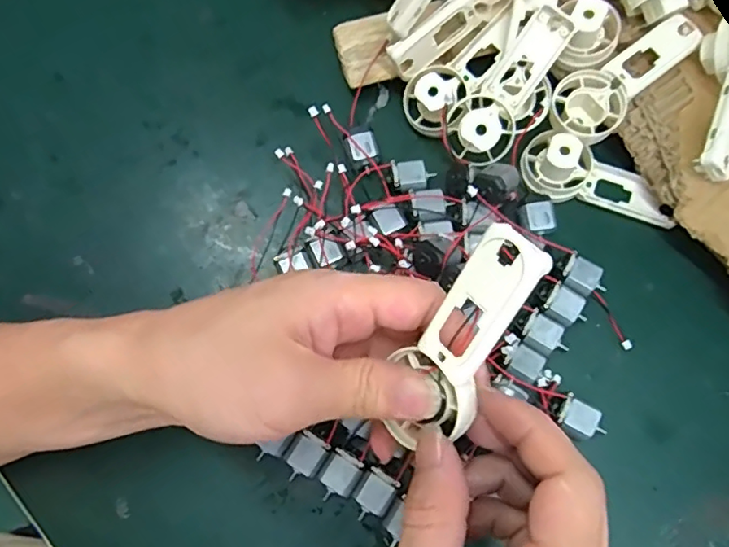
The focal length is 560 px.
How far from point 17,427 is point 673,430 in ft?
1.021

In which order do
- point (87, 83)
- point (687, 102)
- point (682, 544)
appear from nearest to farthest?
point (682, 544) < point (687, 102) < point (87, 83)

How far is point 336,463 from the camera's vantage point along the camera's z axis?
0.917 feet

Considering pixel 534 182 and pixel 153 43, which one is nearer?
pixel 534 182

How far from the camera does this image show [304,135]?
1.151 ft

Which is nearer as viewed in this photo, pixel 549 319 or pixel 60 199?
pixel 549 319

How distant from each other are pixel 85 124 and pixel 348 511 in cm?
28.5

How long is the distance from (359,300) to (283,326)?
3.0 cm

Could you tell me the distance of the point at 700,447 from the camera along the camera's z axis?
0.934 ft

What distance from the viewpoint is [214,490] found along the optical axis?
0.292m

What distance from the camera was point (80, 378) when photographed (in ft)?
0.698

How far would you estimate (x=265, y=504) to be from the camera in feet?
0.948

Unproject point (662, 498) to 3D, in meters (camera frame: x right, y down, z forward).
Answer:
(0.152, 0.114, 0.280)

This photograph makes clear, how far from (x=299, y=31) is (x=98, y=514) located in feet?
1.026

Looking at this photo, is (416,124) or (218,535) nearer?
(218,535)

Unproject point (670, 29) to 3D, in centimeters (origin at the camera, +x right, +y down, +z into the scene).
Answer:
(17.3, -13.7, 31.8)

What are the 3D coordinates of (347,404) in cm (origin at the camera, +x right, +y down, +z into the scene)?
(-0.6, 4.7, 20.2)

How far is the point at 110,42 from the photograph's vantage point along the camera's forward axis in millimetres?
377

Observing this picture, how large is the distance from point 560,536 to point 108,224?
0.296 metres

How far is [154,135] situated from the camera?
0.354 m

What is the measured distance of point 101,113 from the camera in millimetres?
361

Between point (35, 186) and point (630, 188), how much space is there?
0.360m

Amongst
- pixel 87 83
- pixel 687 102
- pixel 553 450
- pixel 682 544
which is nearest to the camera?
pixel 553 450
